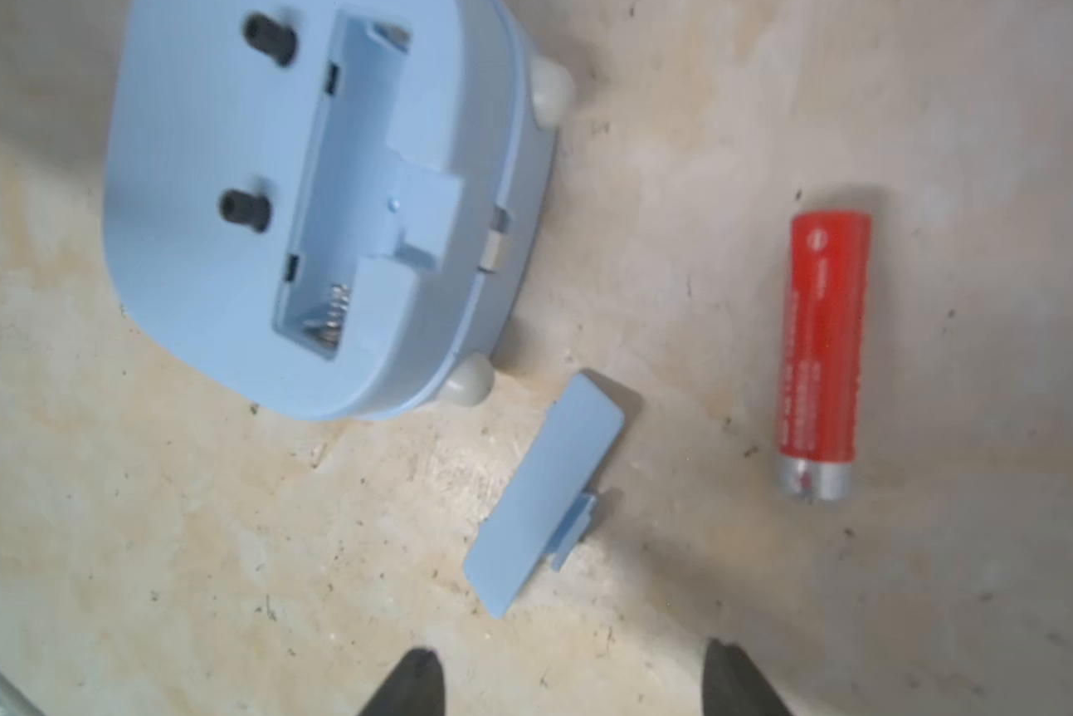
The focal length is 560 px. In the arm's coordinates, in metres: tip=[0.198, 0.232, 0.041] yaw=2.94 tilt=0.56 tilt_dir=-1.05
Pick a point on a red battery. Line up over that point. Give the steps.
Red battery: at (831, 236)
Where the gripper would land: (633, 573)
Offset right in the image ≈ 0.039 m
Offset up in the image ≈ 0.066 m
Image right, in the arm's axes = (cos(yaw), sin(yaw)) = (cos(2.94), sin(2.94)) = (-0.980, 0.200)
Image up, in the arm's axes = (-sin(yaw), cos(yaw)) = (-0.200, -0.980)
Move = offset right × image right + offset up × image up = 0.039 × (-0.980, 0.200) + 0.066 × (-0.200, -0.980) = (-0.051, -0.057) m
Goal = tip + move = (0.198, 0.232) + (-0.051, -0.057) = (0.147, 0.175) m
Distance to move = √((-0.051)² + (-0.057)²) = 0.076 m
Lined up already (within 0.02 m)? 0.076 ≥ 0.02, so no
